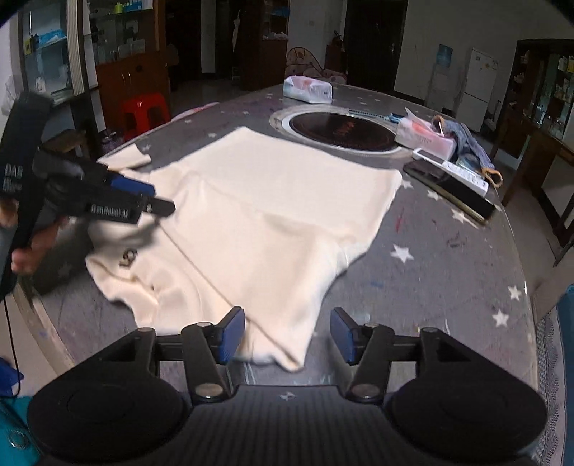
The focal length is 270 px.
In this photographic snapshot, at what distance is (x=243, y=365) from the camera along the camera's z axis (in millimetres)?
166

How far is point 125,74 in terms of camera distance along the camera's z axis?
143.7 centimetres

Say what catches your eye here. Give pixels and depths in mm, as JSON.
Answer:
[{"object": "small dark logo", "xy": [129, 256], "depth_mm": 208}, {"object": "red stool", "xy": [145, 111], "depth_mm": 1521}, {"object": "shirt", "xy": [273, 215], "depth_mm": 261}]

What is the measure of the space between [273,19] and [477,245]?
4.323 meters

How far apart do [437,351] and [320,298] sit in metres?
0.127

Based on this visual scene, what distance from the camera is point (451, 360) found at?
64 mm

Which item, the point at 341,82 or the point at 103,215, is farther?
the point at 341,82

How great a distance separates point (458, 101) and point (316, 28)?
8.156 ft

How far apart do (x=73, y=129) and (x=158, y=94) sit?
71.2 cm

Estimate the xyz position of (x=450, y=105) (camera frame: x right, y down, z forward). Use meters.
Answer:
(2.748, -2.403, 3.372)

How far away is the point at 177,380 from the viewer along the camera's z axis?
0.499 feet

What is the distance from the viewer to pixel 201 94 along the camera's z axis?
3.182 meters

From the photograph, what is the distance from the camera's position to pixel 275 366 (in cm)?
16.8

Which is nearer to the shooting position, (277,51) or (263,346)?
(263,346)

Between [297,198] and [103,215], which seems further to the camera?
[297,198]

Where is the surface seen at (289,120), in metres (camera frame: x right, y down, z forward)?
(0.005, -0.272, 0.522)

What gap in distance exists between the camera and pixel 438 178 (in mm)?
361

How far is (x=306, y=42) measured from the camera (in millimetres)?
3195
